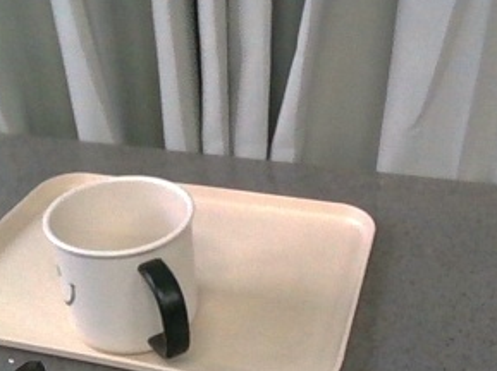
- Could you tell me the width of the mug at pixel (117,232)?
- 82 mm
